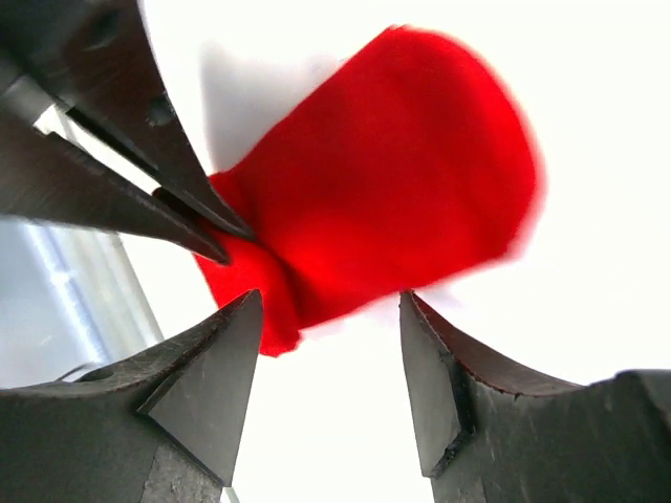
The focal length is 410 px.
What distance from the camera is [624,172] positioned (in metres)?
0.115

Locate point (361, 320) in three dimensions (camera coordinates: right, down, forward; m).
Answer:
(0.007, 0.030, 0.177)

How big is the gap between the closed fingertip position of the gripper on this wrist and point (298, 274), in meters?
0.028

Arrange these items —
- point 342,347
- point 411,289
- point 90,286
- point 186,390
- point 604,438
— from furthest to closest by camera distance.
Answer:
point 90,286, point 342,347, point 411,289, point 186,390, point 604,438

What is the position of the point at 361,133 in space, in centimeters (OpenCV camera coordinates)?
(0.6, -4.0, 14.4)

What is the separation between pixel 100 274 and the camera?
263 mm

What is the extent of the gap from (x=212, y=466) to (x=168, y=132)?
0.084 metres

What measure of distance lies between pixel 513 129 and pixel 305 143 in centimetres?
7.4

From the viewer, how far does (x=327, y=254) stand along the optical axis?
0.163 m

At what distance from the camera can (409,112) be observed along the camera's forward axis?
13.4 cm

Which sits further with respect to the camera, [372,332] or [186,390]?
[372,332]

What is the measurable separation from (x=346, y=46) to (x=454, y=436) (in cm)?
12.4

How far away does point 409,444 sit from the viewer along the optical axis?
0.188 metres

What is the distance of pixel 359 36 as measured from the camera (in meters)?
0.137

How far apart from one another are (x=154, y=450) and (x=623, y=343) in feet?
0.446

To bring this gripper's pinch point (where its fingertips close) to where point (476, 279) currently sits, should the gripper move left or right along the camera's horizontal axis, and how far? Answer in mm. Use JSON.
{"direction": "right", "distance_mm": 53}

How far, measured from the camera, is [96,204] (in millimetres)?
99

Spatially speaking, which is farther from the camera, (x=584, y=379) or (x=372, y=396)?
(x=372, y=396)

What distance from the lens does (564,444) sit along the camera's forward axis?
0.043m

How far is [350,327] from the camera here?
181mm

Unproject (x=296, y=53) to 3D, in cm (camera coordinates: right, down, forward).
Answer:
(-1.7, -7.2, 15.0)

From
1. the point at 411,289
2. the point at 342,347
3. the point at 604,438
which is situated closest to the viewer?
the point at 604,438

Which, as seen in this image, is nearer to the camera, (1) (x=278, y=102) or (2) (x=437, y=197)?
(2) (x=437, y=197)

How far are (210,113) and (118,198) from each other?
87 millimetres

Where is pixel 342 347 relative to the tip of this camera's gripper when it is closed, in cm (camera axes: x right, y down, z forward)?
(0.5, 2.6, 3.8)

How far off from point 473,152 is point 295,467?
0.202 metres

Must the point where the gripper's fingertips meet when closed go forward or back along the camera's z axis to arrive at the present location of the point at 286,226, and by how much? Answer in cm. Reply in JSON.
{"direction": "forward", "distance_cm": 1.9}
